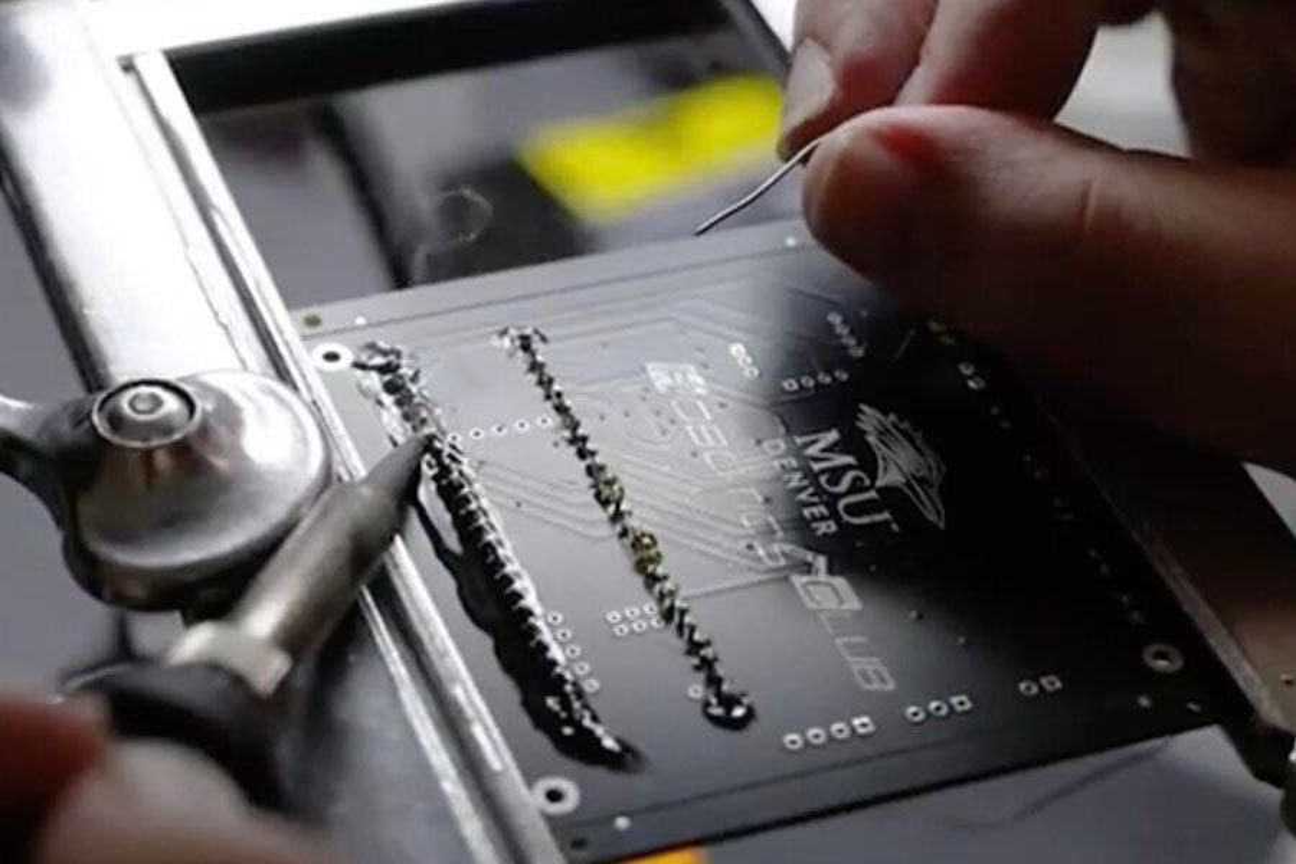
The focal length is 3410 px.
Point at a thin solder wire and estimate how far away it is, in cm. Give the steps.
Location: (761, 189)
Opposite edges: (696, 236), (827, 136)
Size in pixels = sqrt((827 - 696)^2 + (236 - 136)^2) = 165 px
Real size: about 1.9 cm
Distance = focal length * real size / size in pixels = 3410 * 1.9 / 165 = 39.3 cm
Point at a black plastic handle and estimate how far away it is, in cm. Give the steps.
Location: (198, 720)
Opposite edges: (105, 673), (282, 786)
Size in pixels = sqrt((282 - 105)^2 + (786 - 673)^2) = 210 px
Real size: about 1.9 cm
Distance = focal length * real size / size in pixels = 3410 * 1.9 / 210 = 30.9 cm
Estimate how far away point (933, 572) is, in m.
0.351
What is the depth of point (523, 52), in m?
0.433
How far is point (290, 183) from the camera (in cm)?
40.6
